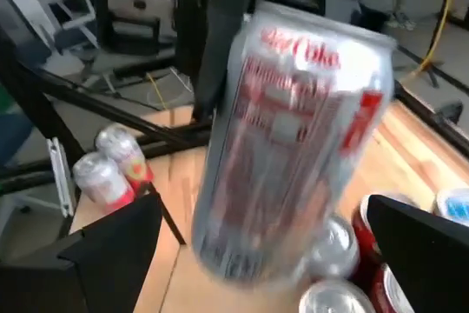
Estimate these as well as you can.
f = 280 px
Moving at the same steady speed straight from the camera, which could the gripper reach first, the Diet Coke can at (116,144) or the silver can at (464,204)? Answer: the silver can
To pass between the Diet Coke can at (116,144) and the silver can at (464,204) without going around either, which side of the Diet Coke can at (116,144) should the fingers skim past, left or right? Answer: right
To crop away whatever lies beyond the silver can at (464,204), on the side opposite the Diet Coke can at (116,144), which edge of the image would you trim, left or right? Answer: right
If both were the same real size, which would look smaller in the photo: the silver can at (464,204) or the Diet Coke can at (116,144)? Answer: the Diet Coke can
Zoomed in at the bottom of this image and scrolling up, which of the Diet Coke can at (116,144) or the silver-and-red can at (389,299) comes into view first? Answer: the silver-and-red can
